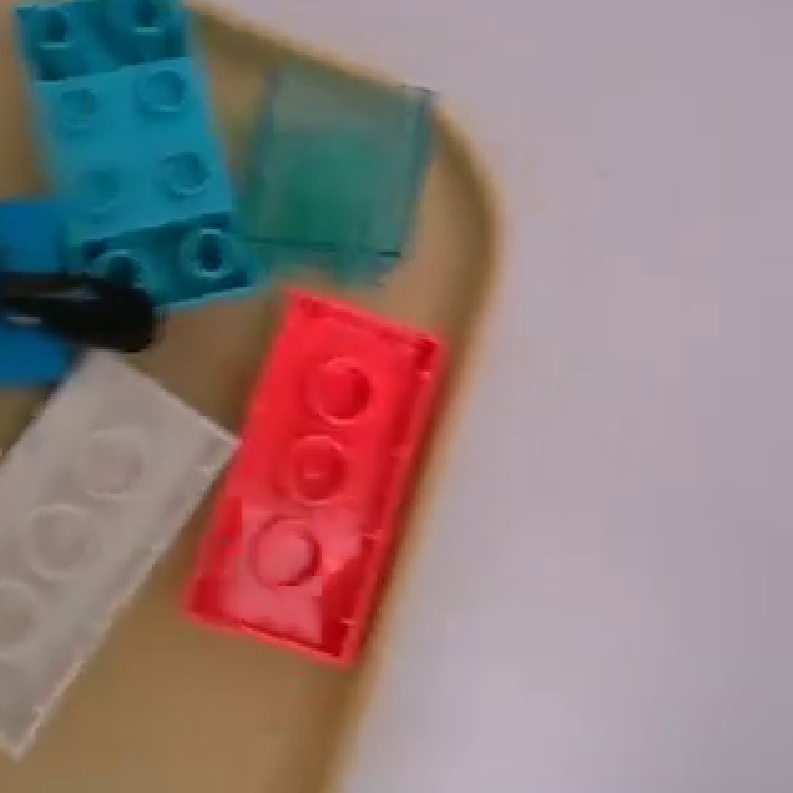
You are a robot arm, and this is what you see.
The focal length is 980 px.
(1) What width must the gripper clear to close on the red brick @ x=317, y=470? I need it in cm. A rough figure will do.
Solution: 3 centimetres.
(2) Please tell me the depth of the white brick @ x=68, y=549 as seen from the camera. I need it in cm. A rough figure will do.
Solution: 17 centimetres.
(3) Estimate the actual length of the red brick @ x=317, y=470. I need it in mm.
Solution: 64 millimetres.
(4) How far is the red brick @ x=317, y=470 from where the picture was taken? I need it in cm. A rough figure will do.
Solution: 19 centimetres.
